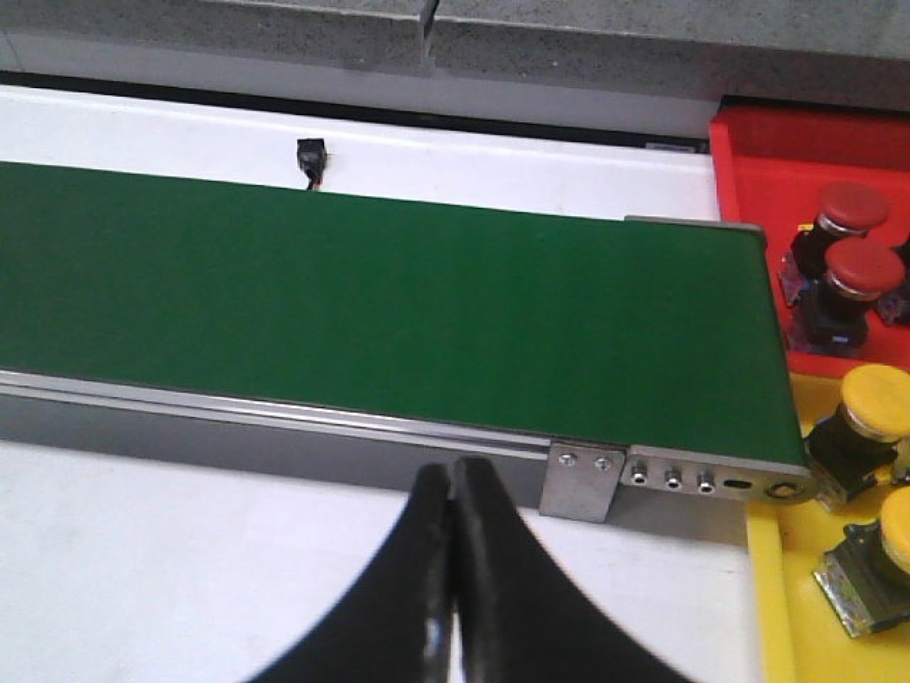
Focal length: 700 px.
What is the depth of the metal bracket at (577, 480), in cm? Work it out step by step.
Actual span ~ 3.3 cm
Edge pixels: (545, 476), (616, 486)
Apparent span = sqrt((616 - 545)**2 + (486 - 476)**2) = 72 px
Depth = focal length * actual span / apparent span = 700 * 3.3 / 72 = 32.1 cm
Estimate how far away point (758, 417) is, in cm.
31.5
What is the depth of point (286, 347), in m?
0.342
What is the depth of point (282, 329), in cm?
35.0
